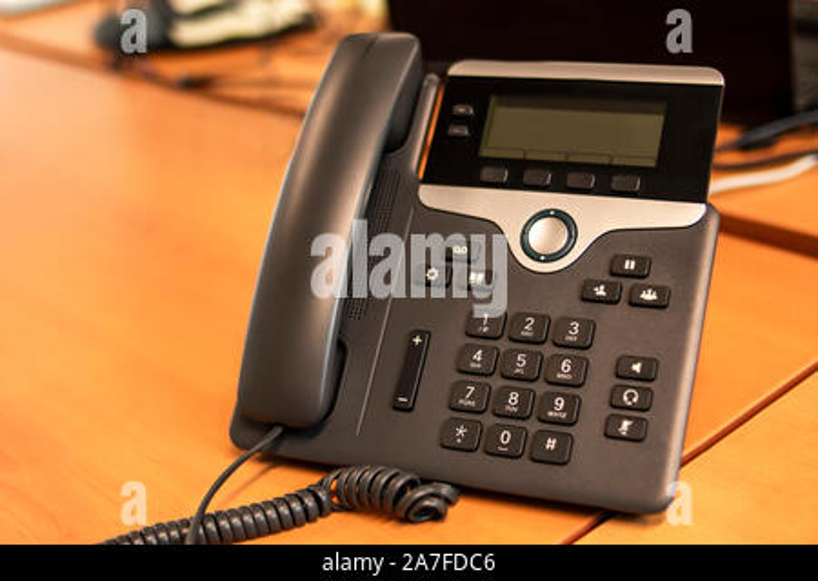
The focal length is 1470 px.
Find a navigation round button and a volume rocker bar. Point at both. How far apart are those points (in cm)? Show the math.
Navigation round button: pixel (548, 235), depth ≈ 67.4 cm
Volume rocker bar: pixel (411, 371), depth ≈ 65.8 cm
Offset across the image ≈ 8.7 cm
Depth offset = 67.4 - 65.8 = 1.6 cm
Total distance = √(offset across the image² + depth offset²) = √(8.7² + 1.6²) = 8.8 cm
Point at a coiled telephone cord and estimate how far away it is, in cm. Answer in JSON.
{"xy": [299, 503], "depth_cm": 64.1}
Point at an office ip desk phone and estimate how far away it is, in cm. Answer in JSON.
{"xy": [471, 340], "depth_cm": 65.8}
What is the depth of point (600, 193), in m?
0.678
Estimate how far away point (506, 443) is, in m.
0.629
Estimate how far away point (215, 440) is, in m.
0.702
